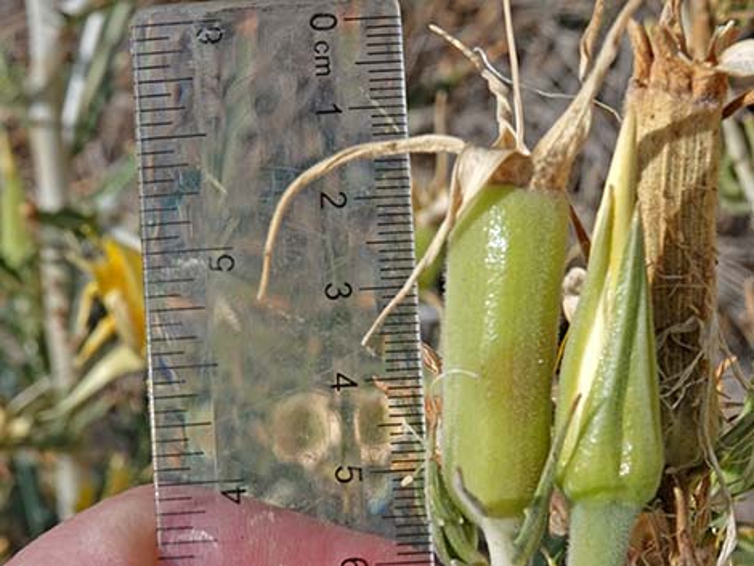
Prompt: Okay, the dried leaf at (339, 162) versus the point at (382, 169): which one's closer to the camera?
Response: The dried leaf at (339, 162)

Prompt: What is the distance between the camera and the second green seed capsule at (502, 350)?
Response: 0.222 metres

Prompt: What's the depth to the dried plant stalk at (681, 226)?
Response: 0.228 metres

